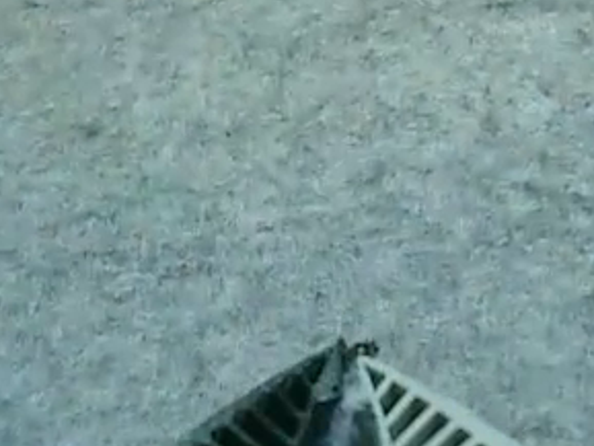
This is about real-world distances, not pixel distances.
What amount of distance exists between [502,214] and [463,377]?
1.59 inches

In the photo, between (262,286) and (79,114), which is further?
(79,114)

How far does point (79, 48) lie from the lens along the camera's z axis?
26.0 cm

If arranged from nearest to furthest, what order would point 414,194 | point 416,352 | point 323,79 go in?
point 416,352
point 414,194
point 323,79

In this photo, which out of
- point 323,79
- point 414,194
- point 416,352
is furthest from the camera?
point 323,79

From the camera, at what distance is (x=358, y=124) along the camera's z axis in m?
0.227

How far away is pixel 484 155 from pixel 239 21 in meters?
0.081

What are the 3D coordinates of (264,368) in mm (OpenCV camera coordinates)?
(-7, 31, 196)

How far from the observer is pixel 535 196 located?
205 mm

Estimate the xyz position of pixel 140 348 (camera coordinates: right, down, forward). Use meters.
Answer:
(-0.034, 0.027, 0.205)

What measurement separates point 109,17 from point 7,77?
3.2 cm

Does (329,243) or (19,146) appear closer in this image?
(329,243)

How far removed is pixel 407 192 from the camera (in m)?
0.213

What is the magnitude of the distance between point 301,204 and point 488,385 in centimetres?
6.2

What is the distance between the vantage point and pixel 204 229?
21.9 centimetres

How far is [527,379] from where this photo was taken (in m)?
0.182

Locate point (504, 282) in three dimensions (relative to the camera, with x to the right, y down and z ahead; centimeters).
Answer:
(4.4, 1.3, 19.5)

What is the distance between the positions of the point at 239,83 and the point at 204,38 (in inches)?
0.81

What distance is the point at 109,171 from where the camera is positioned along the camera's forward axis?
23.4 cm

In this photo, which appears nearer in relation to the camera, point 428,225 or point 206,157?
point 428,225

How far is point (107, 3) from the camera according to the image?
0.882 ft

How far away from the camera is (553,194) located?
0.672 ft

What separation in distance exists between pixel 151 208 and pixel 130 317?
29 mm
